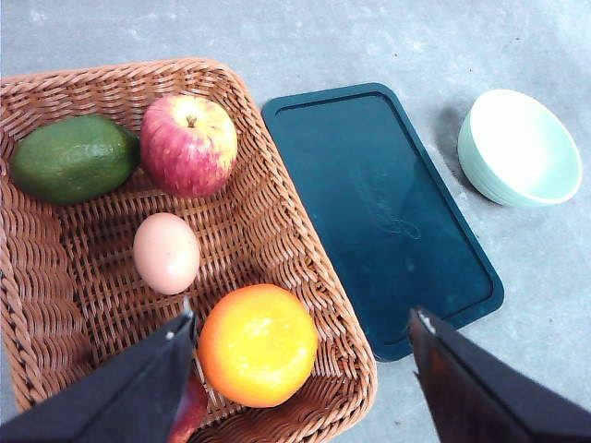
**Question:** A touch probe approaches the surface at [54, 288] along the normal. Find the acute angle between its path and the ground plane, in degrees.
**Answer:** 23 deg

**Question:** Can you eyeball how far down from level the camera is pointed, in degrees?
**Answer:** 61 deg

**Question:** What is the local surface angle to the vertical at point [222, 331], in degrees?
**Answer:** 58 deg

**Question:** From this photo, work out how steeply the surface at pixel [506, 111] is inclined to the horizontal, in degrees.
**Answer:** 60 deg

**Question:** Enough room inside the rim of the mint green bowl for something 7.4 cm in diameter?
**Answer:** Yes

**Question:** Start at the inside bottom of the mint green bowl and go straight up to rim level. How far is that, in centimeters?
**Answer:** 3.8 cm

